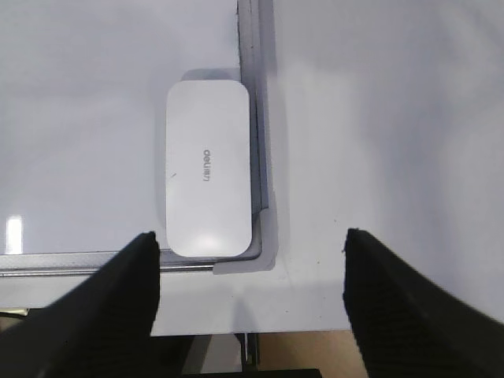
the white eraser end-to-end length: 0.128 metres.
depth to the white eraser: 0.273 metres.
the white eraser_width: 0.059 metres.
